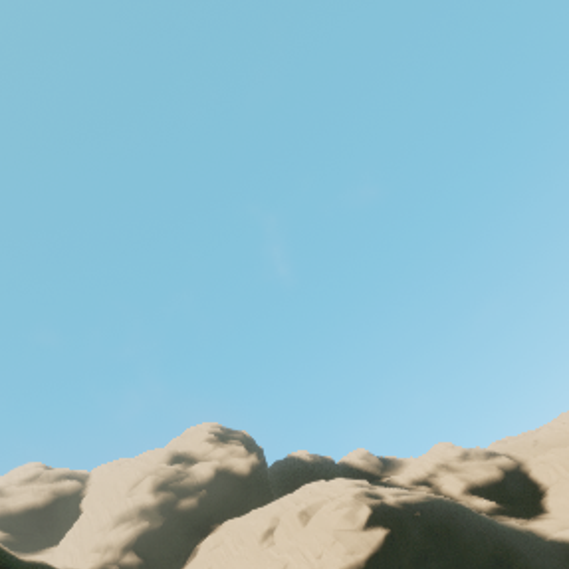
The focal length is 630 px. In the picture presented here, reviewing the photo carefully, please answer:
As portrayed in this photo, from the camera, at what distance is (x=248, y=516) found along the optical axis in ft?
219

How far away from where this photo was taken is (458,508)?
209 ft

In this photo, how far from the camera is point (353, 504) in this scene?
60075 mm

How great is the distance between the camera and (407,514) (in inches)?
2404

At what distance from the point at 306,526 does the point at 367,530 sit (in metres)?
6.28

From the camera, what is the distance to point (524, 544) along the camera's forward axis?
67.1m

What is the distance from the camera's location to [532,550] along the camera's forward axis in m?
67.6

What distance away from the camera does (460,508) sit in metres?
63.9

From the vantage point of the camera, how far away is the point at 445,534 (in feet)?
196

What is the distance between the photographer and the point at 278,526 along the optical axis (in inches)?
2391

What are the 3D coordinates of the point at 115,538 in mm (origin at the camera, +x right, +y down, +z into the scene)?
(-18990, 28663, 66125)

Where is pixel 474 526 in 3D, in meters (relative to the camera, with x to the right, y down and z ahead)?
(19.79, 25.49, 63.27)

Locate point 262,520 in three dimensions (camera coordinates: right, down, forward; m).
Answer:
(-2.29, 24.68, 62.07)
